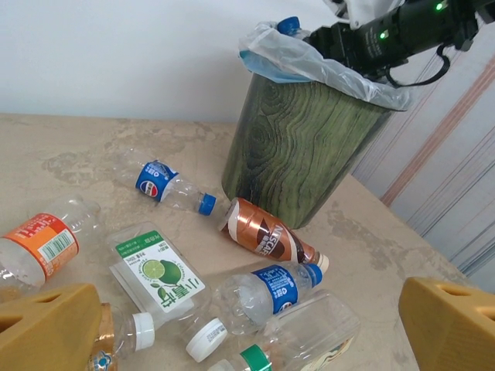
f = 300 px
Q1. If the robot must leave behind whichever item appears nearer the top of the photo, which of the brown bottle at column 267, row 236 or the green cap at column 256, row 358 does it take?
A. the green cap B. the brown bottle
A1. A. the green cap

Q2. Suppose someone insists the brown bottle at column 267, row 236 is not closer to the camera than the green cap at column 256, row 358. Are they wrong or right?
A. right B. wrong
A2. A. right

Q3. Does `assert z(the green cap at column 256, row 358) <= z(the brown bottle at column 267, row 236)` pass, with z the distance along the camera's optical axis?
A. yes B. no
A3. A. yes

